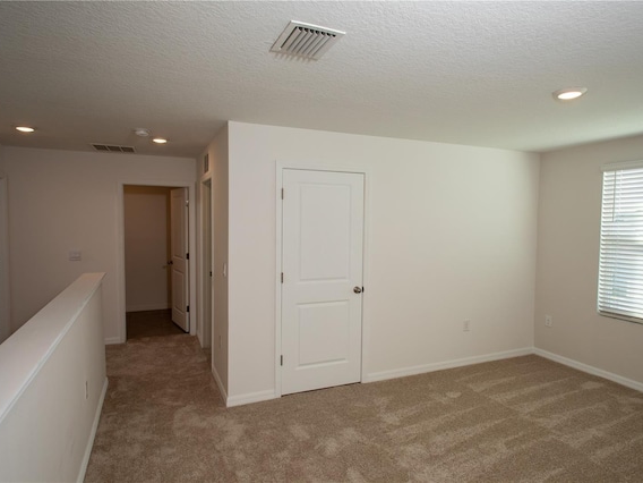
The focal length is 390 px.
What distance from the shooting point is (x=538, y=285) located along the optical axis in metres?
4.61

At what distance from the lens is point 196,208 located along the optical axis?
5174 millimetres

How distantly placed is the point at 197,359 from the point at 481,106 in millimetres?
3752

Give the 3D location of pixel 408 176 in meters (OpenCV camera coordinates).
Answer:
(0.87, -0.66, 3.89)

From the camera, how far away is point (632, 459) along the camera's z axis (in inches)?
101

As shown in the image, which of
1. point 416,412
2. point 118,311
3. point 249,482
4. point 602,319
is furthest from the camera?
point 118,311

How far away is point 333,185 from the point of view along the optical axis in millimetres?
3579

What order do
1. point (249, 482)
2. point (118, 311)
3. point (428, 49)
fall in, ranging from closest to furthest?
point (428, 49) < point (249, 482) < point (118, 311)

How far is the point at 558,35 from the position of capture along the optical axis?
1.66m

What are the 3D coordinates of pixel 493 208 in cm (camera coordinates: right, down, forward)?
(193, -38, 433)

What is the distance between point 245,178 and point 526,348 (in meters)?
3.86

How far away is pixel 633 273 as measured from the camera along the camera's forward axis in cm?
367

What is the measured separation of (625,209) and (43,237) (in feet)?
20.5

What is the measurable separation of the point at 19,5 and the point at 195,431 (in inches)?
105

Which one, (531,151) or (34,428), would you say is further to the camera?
(531,151)

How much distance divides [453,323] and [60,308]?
3.57 meters

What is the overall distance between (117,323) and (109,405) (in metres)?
1.84

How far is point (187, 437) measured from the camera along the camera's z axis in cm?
279

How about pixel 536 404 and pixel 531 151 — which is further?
pixel 531 151

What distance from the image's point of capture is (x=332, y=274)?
3643 millimetres

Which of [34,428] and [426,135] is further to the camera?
[426,135]

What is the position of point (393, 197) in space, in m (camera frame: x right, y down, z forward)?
(0.72, -0.43, 3.85)

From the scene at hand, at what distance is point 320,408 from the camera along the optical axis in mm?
3231
